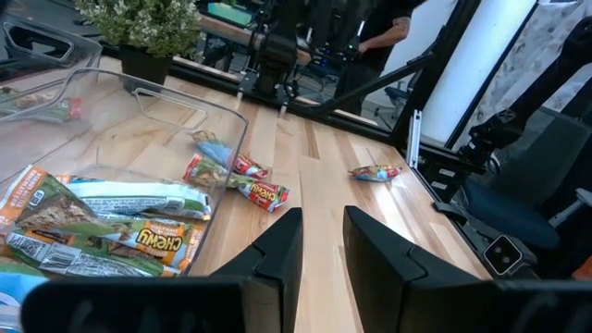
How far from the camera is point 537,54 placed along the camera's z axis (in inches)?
96.98

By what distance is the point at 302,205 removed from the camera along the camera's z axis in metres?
0.421

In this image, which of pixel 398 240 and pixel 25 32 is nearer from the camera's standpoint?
pixel 398 240

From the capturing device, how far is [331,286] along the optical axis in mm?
311

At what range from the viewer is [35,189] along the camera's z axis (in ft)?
0.703

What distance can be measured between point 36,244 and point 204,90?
1.825ft

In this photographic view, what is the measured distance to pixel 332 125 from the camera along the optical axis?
78.6 centimetres

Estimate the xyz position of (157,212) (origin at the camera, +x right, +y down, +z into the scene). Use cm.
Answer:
(-13.1, 4.0, 27.8)

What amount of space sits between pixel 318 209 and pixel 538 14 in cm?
337.2

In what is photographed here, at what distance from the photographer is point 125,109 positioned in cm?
49.3

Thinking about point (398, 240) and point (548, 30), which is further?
point (548, 30)

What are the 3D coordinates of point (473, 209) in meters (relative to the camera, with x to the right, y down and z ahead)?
(1.053, 0.240, 1.795)

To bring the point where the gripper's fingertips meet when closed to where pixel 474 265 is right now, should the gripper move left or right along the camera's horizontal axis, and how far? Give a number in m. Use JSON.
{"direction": "right", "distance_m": 0.243}

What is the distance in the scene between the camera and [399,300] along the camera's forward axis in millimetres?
61

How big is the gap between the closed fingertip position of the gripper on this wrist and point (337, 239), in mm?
282

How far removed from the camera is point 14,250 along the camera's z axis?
0.208 m

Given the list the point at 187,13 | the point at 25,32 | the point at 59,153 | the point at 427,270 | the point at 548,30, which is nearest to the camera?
the point at 427,270

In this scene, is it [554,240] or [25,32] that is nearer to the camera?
[25,32]

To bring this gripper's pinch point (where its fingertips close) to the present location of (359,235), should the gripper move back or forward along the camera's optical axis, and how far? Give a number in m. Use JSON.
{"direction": "back", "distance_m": 0.026}

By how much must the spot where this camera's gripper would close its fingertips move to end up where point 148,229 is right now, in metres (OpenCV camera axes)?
(-0.130, 0.029, 0.129)

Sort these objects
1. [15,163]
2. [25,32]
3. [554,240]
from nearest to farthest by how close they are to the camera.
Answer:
[15,163] → [25,32] → [554,240]

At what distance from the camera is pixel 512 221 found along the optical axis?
67.77 inches

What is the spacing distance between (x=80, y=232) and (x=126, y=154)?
0.191 m

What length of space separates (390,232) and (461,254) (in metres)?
0.432

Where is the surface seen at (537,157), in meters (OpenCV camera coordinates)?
(1.624, -0.082, 2.010)

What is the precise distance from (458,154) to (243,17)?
1.984 meters

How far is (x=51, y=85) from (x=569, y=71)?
1049mm
